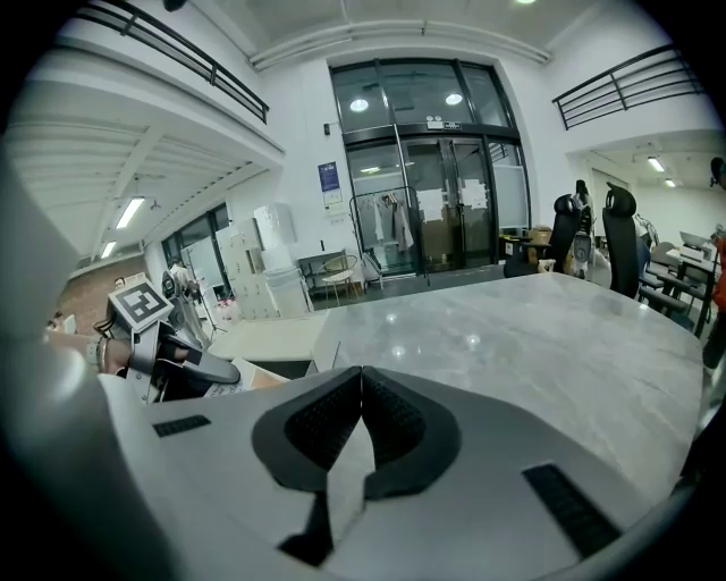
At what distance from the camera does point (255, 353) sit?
0.253 m

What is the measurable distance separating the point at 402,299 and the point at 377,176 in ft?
8.940

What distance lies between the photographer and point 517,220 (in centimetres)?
252.7

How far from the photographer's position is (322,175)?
2357mm

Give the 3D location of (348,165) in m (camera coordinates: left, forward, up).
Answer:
(0.229, 2.448, 1.970)

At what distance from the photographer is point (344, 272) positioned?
2188mm

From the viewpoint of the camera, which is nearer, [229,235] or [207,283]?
[229,235]

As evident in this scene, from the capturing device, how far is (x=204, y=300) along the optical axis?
2.756m

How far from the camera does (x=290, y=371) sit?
0.783 feet

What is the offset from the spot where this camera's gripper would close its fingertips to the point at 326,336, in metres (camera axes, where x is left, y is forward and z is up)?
(0.060, 0.196, -0.038)

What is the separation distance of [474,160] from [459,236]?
1406mm

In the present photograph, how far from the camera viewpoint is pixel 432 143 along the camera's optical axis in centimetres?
226.2

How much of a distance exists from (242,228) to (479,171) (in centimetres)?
407.0

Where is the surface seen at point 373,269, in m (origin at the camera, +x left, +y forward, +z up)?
(-0.167, 2.632, 0.262)

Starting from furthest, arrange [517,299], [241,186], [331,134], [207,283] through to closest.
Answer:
[207,283] > [241,186] > [331,134] > [517,299]

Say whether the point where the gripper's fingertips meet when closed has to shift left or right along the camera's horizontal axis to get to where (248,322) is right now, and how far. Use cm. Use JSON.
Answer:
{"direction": "left", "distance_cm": 26.8}

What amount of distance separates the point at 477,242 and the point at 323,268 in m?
2.731

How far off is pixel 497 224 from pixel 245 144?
4.001 metres

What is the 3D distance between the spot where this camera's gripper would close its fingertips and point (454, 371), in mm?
212

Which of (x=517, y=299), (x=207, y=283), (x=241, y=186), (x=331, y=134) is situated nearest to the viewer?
(x=517, y=299)

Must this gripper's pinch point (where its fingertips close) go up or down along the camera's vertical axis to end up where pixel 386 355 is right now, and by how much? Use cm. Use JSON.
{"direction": "down", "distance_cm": 7.6}

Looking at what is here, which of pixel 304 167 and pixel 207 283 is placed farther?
pixel 207 283

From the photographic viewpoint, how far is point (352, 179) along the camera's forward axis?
8.300 ft

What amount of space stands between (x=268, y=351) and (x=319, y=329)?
95mm

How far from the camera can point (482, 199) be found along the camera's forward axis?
2.471 m

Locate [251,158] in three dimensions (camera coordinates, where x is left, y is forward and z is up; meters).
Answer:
(1.524, 1.775, 1.751)

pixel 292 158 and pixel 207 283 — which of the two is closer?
pixel 292 158
